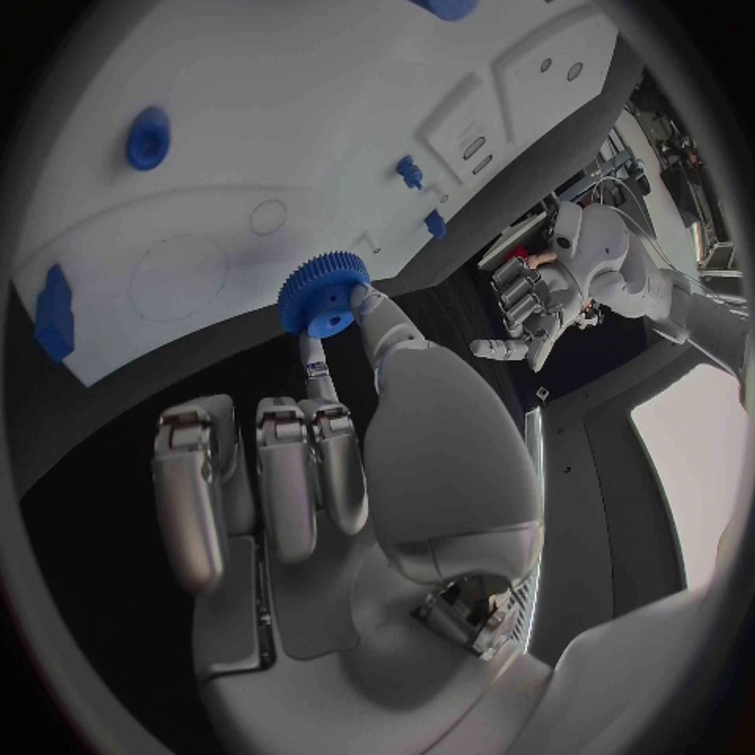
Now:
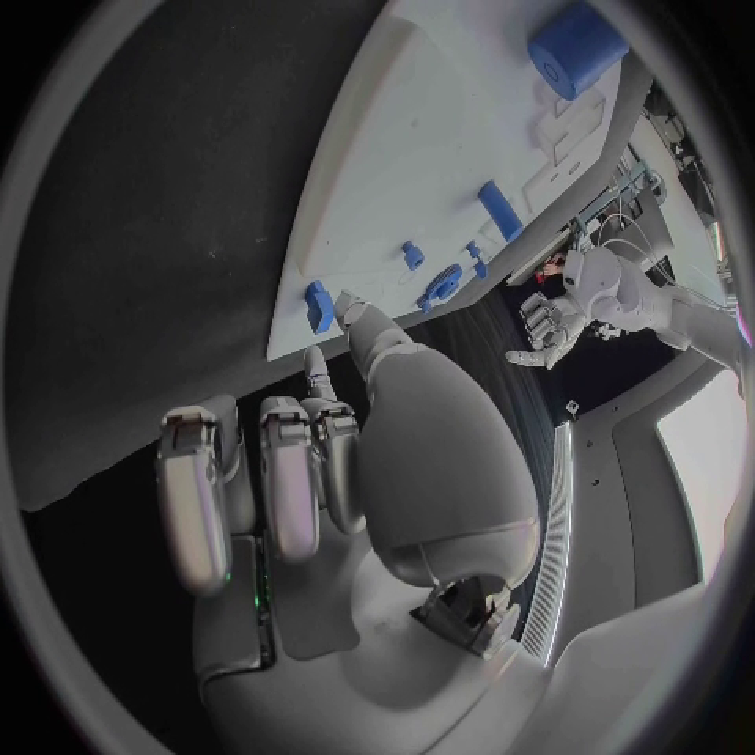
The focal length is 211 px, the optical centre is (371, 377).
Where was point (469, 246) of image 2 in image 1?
[403, 163]
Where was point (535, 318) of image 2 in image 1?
[514, 292]
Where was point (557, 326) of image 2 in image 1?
[546, 305]
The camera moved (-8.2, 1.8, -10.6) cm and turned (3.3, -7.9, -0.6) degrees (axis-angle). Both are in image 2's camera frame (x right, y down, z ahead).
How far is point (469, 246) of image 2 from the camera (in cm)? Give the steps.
In image 1: (403, 163)
Lens distortion: too large to triangulate
Estimated depth ≈ 22.9 cm
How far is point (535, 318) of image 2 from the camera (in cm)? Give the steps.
In image 1: (514, 292)
Lens distortion: too large to triangulate
Estimated depth ≈ 29.6 cm
